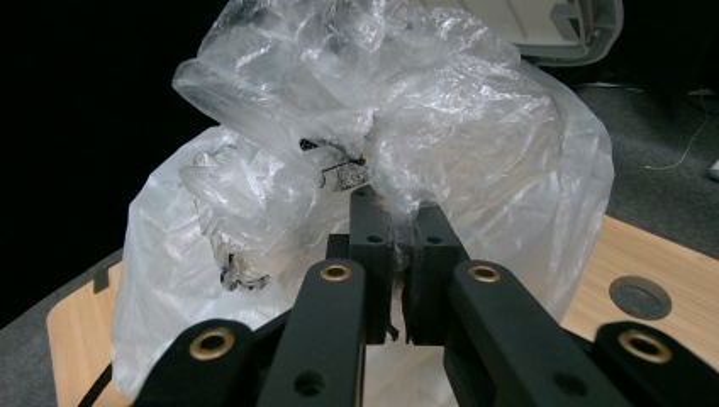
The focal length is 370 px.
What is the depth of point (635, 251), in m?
0.39
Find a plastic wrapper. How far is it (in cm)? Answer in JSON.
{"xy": [429, 97], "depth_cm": 12.1}
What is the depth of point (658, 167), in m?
1.28
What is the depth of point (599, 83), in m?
1.71
